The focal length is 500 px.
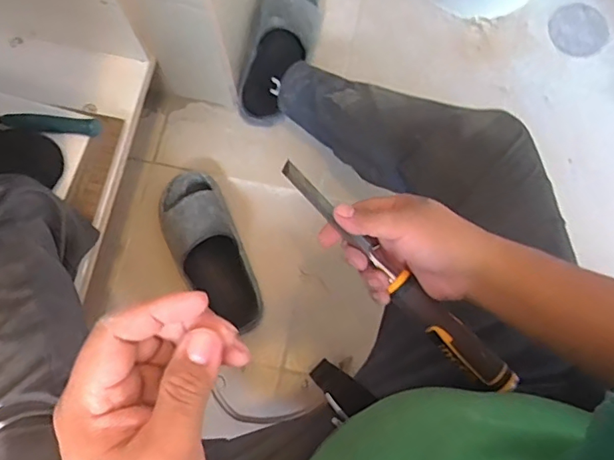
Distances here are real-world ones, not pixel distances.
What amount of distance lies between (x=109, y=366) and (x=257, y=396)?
0.60m

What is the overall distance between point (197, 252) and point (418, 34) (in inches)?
23.09

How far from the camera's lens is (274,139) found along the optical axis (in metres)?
0.91

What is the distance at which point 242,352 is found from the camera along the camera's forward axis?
26.1 centimetres

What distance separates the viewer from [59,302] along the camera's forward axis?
1.841 ft

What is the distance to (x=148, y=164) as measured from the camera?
34.41 inches

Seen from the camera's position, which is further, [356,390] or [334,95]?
[334,95]

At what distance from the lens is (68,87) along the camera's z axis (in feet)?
2.67

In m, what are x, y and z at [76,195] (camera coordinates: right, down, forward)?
(-0.318, -0.047, 0.682)

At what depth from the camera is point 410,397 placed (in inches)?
15.97

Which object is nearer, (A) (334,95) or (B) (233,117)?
(A) (334,95)

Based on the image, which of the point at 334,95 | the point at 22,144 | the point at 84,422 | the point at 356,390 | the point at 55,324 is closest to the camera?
the point at 84,422

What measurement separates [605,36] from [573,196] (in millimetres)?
292

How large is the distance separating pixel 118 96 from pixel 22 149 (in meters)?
0.16

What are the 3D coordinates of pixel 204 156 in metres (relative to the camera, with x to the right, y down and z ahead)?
(-0.187, -0.134, 0.902)

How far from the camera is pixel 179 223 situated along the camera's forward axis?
0.79 meters

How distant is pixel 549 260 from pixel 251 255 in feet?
1.78

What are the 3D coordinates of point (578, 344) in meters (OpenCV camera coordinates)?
(0.206, 0.087, 0.380)

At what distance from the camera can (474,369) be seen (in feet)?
1.36

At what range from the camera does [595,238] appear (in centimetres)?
89.3

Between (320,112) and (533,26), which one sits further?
(533,26)

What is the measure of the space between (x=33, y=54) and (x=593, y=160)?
3.148 feet

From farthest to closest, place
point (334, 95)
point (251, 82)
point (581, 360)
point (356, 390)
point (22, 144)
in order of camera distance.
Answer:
point (251, 82), point (334, 95), point (22, 144), point (356, 390), point (581, 360)
